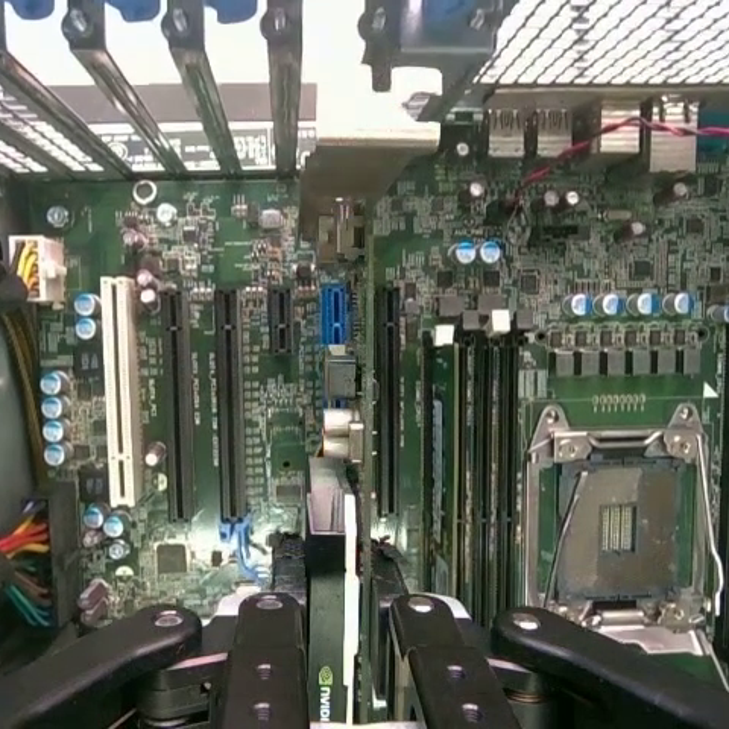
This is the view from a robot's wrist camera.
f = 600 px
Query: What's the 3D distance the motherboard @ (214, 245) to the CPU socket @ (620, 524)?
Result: 200 mm
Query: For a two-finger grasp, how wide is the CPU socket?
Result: 78 mm
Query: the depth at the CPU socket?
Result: 244 mm
